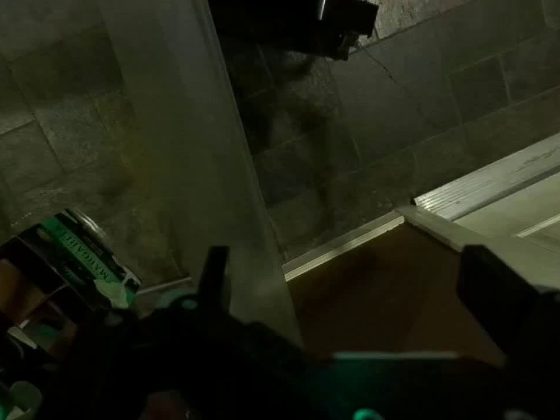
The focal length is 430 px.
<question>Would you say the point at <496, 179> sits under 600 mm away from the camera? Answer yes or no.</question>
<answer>no</answer>
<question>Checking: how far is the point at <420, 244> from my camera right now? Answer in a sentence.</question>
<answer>The camera is 1052 mm from the point at <420, 244>.</answer>
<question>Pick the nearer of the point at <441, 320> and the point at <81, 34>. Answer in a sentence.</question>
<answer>The point at <441, 320> is the nearer one.</answer>
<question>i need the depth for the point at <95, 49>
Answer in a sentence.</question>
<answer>That's 1113 mm.</answer>
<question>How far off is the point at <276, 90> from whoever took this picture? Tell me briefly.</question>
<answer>Close to 1176 mm.</answer>
